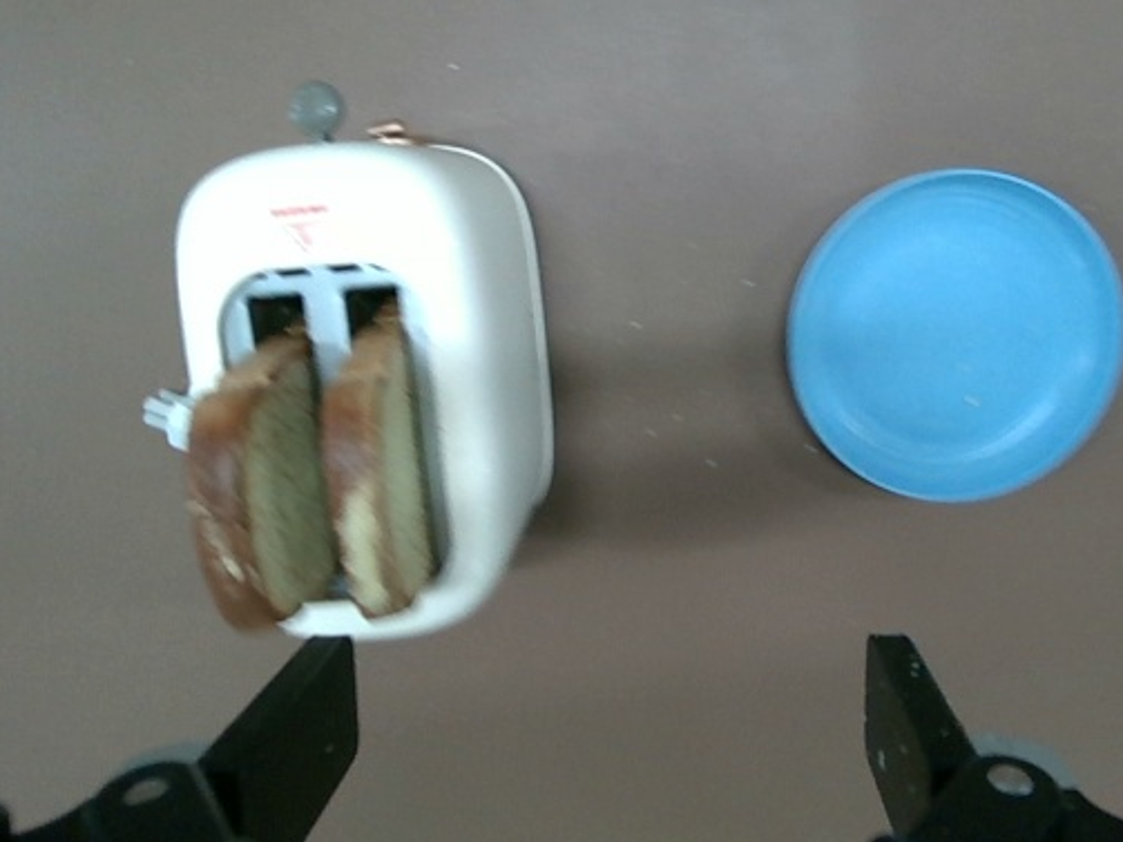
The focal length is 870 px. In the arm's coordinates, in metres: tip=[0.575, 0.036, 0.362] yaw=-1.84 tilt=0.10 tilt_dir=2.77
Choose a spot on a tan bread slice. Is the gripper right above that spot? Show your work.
Tan bread slice: at (255, 474)
Where the gripper would land: (657, 317)
Offset right in the picture ≈ -0.143 m
Offset up in the picture ≈ -0.017 m
Picture right, in the arm's axes = (cos(yaw), sin(yaw)) = (cos(-1.84), sin(-1.84)) = (-0.266, -0.964)
Picture up, in the arm's axes = (-sin(yaw), cos(yaw)) = (0.964, -0.266)
Move = offset right × picture right + offset up × picture up = -0.143 × (-0.266, -0.964) + (-0.017) × (0.964, -0.266) = (0.022, 0.142) m
New position = tip + move = (0.575, 0.036) + (0.022, 0.142) = (0.597, 0.178) m
Length of the move = √(0.022² + 0.142²) = 0.144 m
Lined up (within 0.02 m)? 0.144 ≥ 0.02, so no
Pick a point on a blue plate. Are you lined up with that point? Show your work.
Blue plate: at (961, 307)
Where the gripper would land: (657, 317)
Offset right in the picture ≈ 0.185 m
Offset up in the picture ≈ 0.002 m
Picture right, in the arm's axes = (cos(yaw), sin(yaw)) = (cos(-1.84), sin(-1.84)) = (-0.266, -0.964)
Picture up, in the arm's axes = (-sin(yaw), cos(yaw)) = (0.964, -0.266)
Move = offset right × picture right + offset up × picture up = 0.185 × (-0.266, -0.964) + 0.002 × (0.964, -0.266) = (-0.047, -0.179) m
New position = tip + move = (0.575, 0.036) + (-0.047, -0.179) = (0.528, -0.143) m
Length of the move = √((-0.047)² + (-0.179)²) = 0.185 m
Lined up (within 0.02 m)? 0.185 ≥ 0.02, so no
